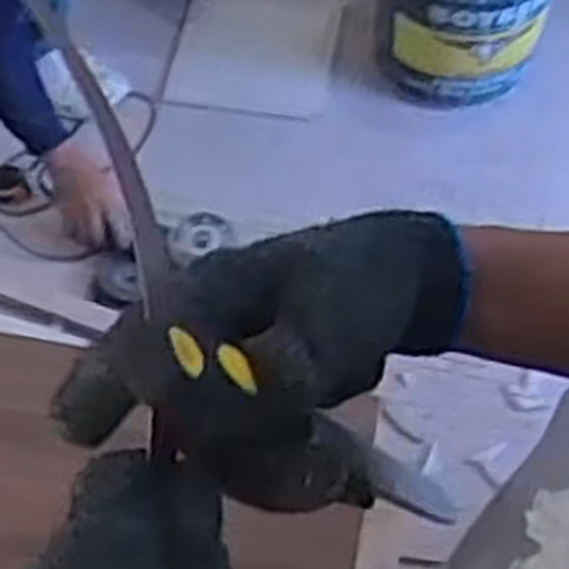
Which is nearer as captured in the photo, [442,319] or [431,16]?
[442,319]

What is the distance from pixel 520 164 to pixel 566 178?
0.221ft

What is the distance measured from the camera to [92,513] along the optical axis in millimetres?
336

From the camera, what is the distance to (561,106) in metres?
1.75

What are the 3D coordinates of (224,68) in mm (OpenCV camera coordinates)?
(-91, -328, 1783)

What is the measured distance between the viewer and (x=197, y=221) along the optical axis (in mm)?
1617

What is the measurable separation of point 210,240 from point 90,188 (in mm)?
245

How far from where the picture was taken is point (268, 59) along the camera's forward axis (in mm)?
1811

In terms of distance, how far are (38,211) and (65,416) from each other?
1.39m

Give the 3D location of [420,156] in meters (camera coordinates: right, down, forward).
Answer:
(0.200, -0.190, 1.774)

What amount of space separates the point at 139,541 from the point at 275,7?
5.229ft

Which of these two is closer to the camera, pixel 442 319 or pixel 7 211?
pixel 442 319

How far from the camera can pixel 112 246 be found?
1.74 metres

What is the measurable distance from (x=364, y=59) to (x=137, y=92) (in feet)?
1.16

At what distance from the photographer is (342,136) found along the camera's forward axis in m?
1.77

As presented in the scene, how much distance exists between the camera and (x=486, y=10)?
5.232ft

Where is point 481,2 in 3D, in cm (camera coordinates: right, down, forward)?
(26.1, -37.5, 158.4)

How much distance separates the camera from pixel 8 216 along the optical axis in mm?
1701

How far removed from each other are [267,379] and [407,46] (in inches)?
54.50

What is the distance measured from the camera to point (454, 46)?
5.481 ft
